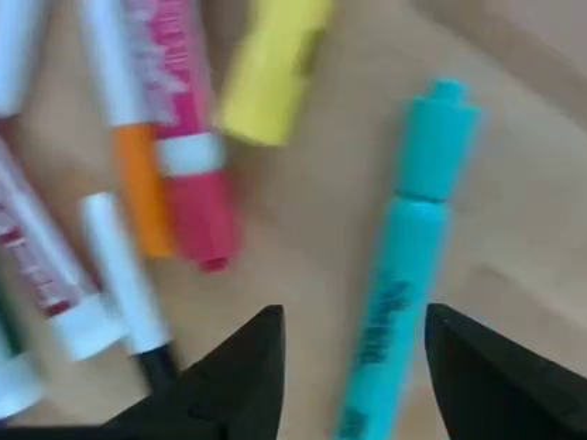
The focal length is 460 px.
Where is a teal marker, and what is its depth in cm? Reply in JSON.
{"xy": [397, 336], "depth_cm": 12.8}
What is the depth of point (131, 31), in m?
0.119
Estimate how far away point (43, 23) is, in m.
0.129
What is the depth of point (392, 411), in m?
0.138
